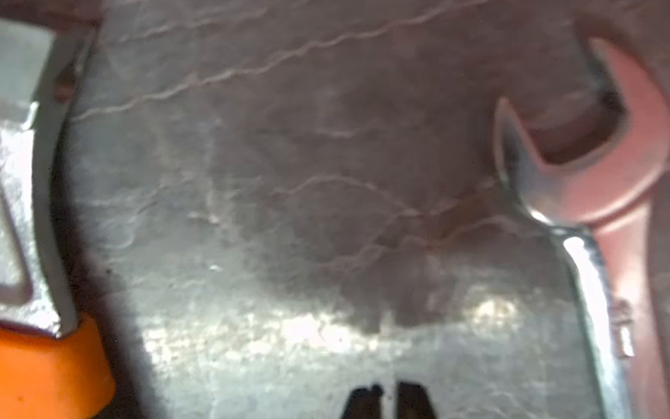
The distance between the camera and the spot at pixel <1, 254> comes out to 10.4 cm.
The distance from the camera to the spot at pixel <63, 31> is 8.8 cm.
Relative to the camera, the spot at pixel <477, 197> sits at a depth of 10.3 cm.
